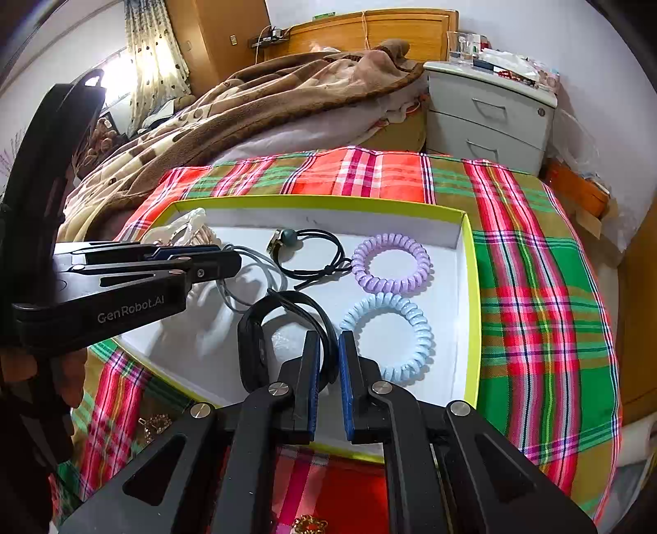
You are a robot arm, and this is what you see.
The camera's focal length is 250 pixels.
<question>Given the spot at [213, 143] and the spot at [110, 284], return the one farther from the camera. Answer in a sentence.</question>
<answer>It would be the spot at [213, 143].</answer>
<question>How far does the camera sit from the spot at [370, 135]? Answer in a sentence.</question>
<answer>Its depth is about 597 mm.</answer>
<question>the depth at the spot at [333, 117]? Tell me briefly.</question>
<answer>487 mm or so.</answer>
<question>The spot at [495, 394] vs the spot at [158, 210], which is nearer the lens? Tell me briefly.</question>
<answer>the spot at [495, 394]</answer>
